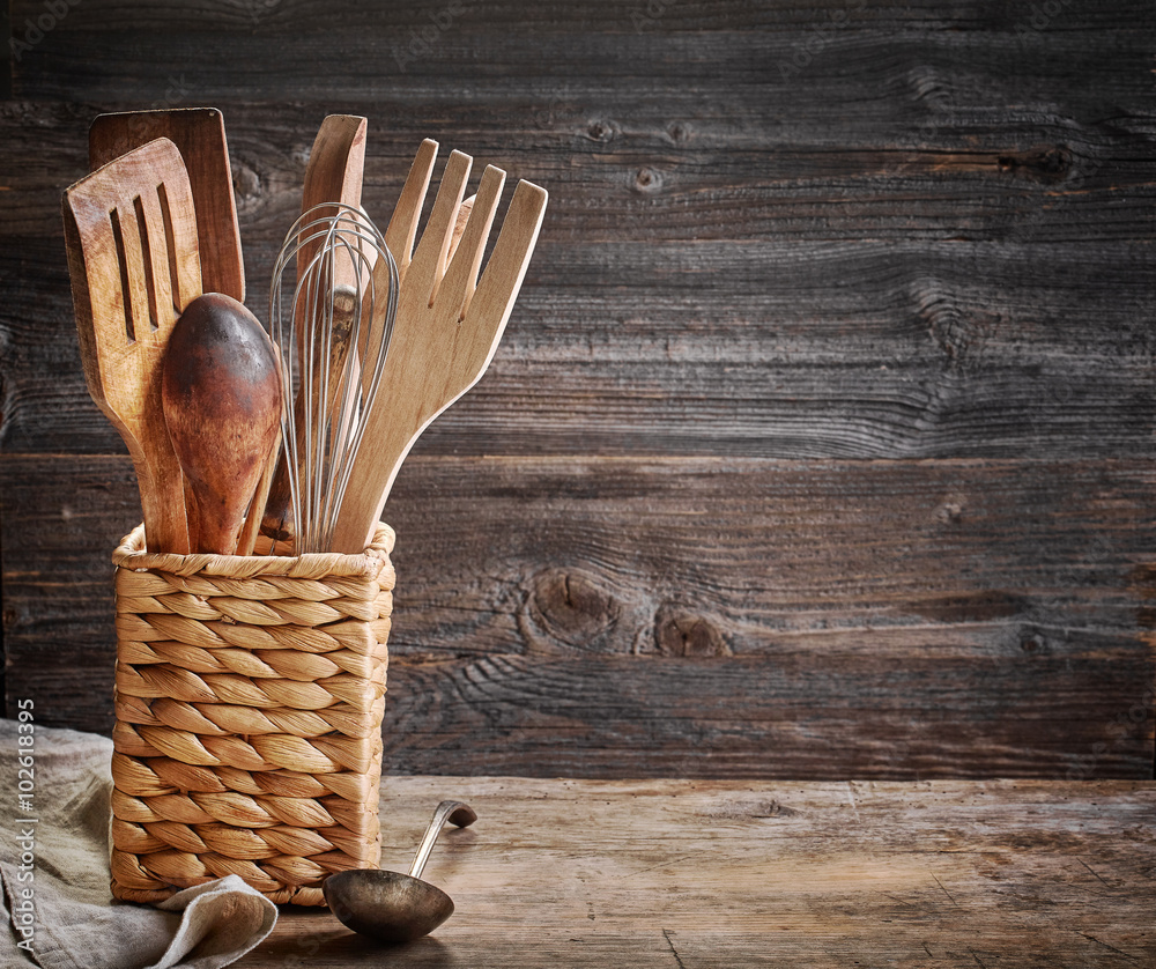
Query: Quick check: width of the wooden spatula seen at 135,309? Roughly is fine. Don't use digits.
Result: Forty-nine millimetres
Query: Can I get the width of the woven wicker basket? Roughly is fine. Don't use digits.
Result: One hundred eleven millimetres
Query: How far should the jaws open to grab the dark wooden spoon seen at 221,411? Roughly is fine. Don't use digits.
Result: Forty-six millimetres
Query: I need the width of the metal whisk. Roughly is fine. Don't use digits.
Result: Forty-six millimetres
